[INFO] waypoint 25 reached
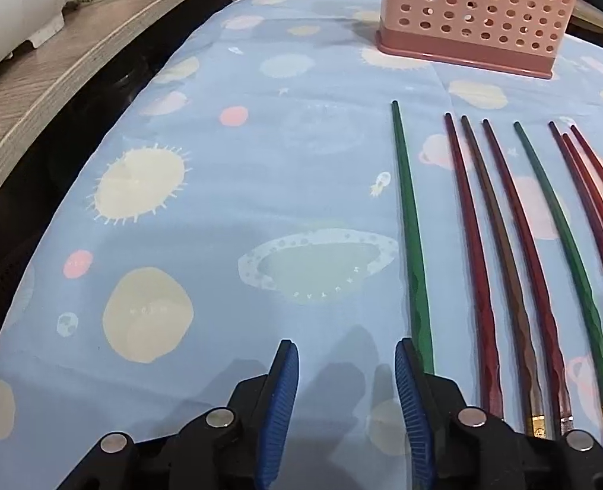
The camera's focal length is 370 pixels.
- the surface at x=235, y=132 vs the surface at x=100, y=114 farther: The surface at x=100, y=114
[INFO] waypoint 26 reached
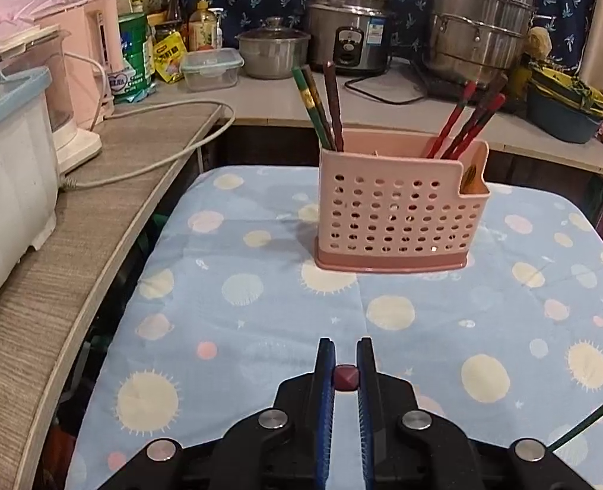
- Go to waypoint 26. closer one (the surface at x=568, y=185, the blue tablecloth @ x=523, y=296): The blue tablecloth @ x=523, y=296
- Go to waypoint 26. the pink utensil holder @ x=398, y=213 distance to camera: 14.2 inches
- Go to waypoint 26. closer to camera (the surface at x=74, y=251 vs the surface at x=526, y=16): The surface at x=74, y=251
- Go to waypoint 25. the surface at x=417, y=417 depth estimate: 3.2 inches
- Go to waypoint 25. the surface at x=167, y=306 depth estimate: 6.3 inches
